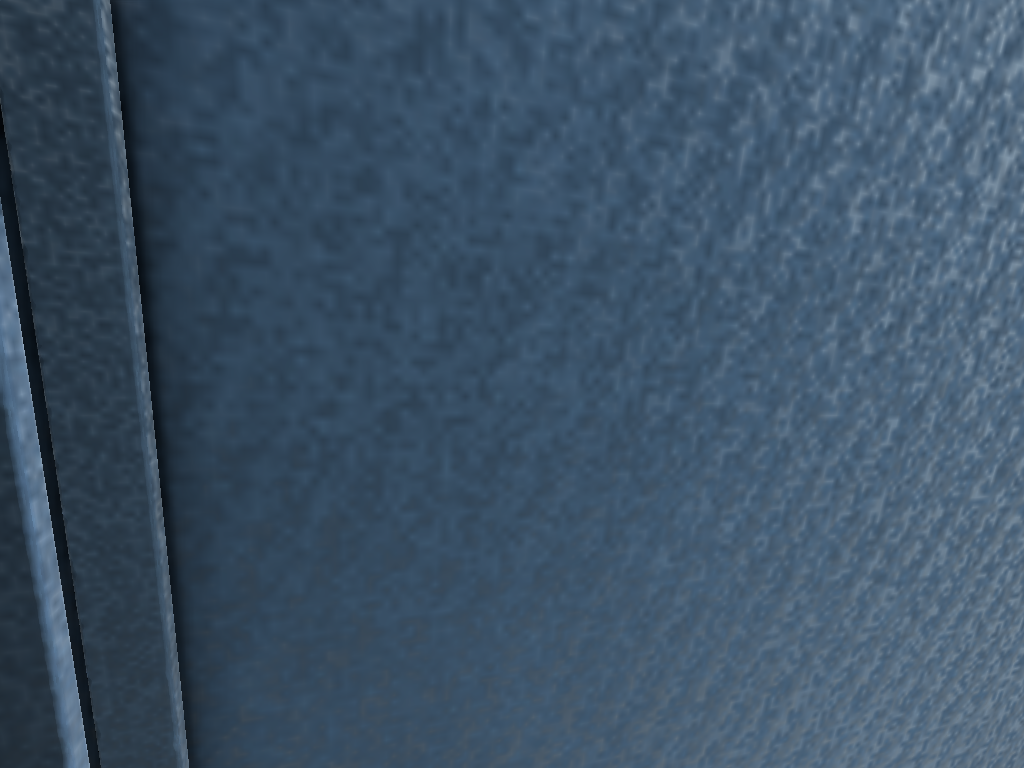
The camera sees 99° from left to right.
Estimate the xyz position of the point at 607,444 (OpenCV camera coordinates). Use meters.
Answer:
(0.052, 0.033, 0.238)

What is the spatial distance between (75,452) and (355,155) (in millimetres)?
155

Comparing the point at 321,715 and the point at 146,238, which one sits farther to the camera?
the point at 321,715

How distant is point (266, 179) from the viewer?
0.175 meters

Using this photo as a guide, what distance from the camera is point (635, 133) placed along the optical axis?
0.207 meters

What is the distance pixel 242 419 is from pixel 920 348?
39.1 cm

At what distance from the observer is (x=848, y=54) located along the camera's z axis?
22.7 centimetres

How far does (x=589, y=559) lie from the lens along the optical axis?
9.85 inches

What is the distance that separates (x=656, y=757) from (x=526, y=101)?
1.318 feet

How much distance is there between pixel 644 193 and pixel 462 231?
92 mm

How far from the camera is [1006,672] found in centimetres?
38.5

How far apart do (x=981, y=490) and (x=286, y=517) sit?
469 mm

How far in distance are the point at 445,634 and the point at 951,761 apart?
49.9 cm

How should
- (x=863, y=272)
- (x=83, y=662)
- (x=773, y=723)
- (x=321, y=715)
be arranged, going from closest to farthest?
(x=83, y=662)
(x=321, y=715)
(x=863, y=272)
(x=773, y=723)

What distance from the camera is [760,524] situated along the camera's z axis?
0.910ft

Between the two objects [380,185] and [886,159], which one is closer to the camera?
[380,185]

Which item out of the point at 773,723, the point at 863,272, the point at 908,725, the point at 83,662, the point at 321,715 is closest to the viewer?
the point at 83,662

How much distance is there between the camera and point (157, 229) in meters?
0.169

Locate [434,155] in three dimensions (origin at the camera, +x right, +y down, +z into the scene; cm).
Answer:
(-3.3, -9.8, 18.8)

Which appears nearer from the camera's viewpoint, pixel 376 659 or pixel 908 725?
pixel 376 659

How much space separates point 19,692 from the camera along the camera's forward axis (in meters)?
0.122

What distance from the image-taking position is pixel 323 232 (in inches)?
7.22

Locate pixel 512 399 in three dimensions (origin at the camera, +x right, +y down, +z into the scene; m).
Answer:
(0.000, 0.008, 0.219)
